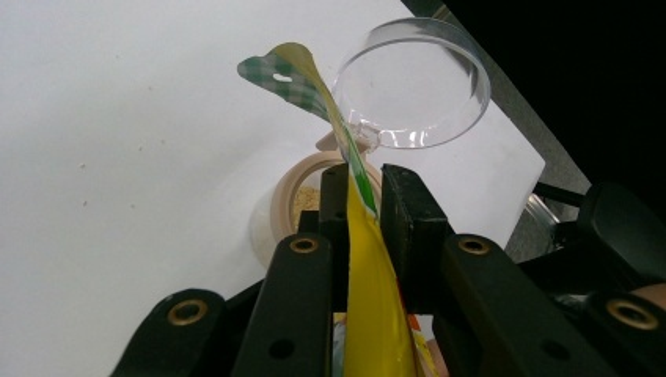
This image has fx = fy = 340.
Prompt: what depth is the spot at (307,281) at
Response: 6.4 cm

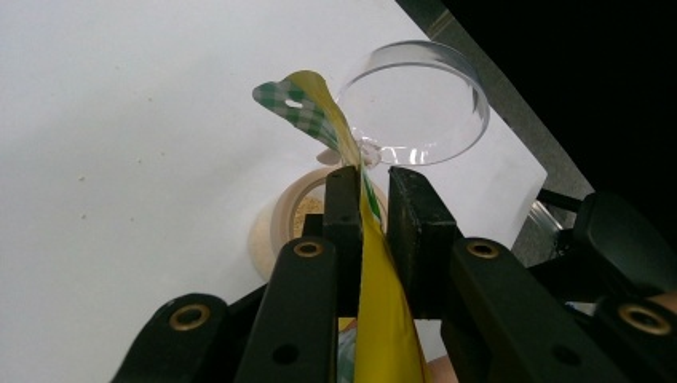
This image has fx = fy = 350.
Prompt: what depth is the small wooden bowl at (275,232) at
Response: 20.0 cm

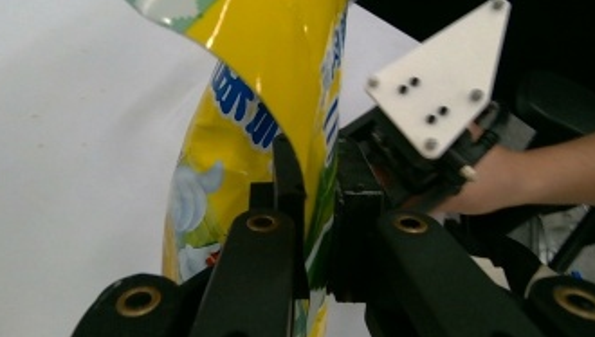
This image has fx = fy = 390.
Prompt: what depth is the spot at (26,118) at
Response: 27.5 cm

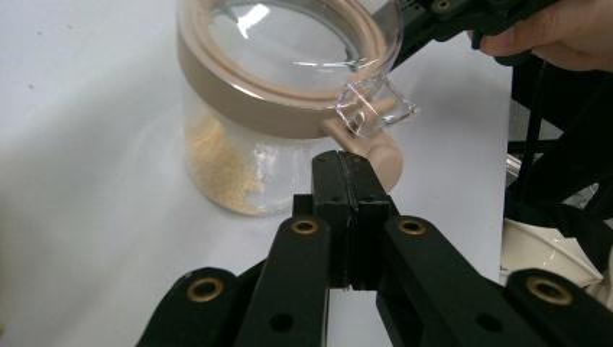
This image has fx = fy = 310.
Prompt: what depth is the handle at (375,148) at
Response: 11.9 cm

